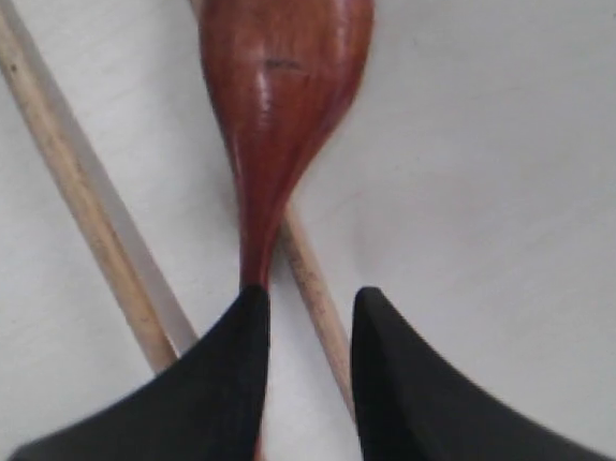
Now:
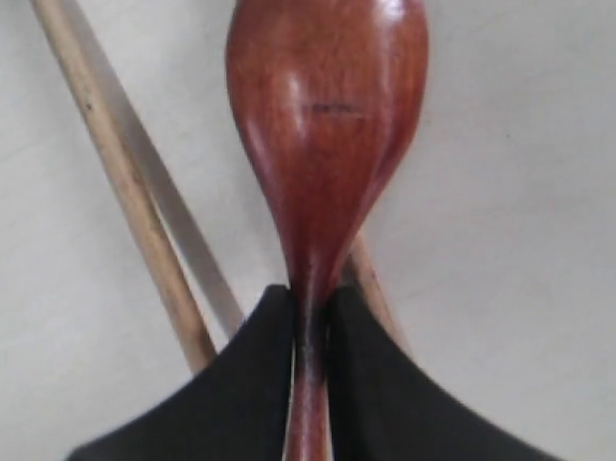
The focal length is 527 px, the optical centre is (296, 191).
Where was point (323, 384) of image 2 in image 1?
on the gripper
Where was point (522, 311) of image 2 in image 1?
[454, 205]
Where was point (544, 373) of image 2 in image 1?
[480, 263]
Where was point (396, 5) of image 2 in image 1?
moved
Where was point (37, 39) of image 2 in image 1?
out of view
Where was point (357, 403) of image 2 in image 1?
on the gripper
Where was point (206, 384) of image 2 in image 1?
on the gripper
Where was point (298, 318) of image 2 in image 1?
on the gripper
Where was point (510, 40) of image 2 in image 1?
out of view
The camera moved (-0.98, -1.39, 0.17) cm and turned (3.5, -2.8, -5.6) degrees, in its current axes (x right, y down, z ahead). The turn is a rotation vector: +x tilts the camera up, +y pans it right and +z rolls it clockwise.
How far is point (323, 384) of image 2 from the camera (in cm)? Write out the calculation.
In image 1: it moves with the camera, so can't triangulate
Depth ≈ 9.1 cm
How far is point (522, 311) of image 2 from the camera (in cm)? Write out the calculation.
In image 1: (454, 205)
Lens distortion: small
With the camera's turn undone = (454, 205) rotated by (-3.5, 2.8, 5.6) degrees = (479, 255)
Disparity in y = 255 - 311 = -56 px
Pixels from centre = 255 - 191 = 64 px
Depth = (focal length × move down - pixels from centre × move ahead) / disparity = (527 × (-1.39) - 64 × 0.17) / (-56) = (-732.53 - 10.88) / (-56) = -743.41 / (-56) = 13.3 cm
